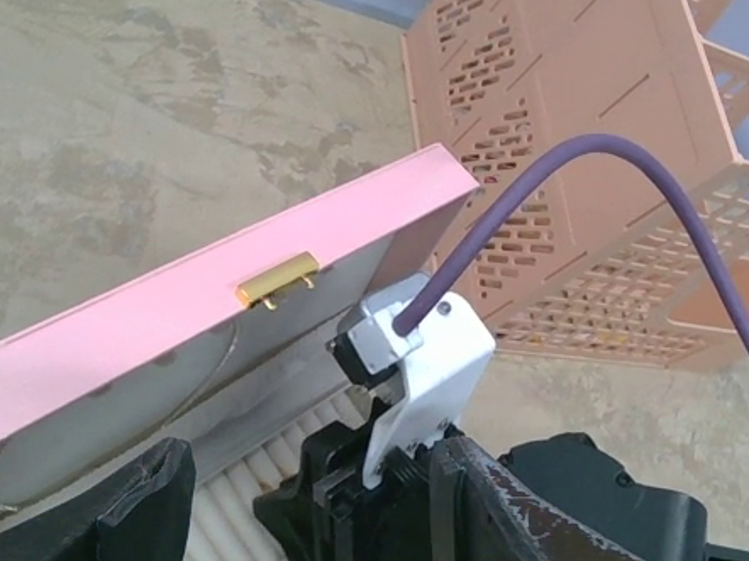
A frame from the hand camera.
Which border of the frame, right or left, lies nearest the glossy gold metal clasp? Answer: Left.
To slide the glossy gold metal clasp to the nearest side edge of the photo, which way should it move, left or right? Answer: Left.
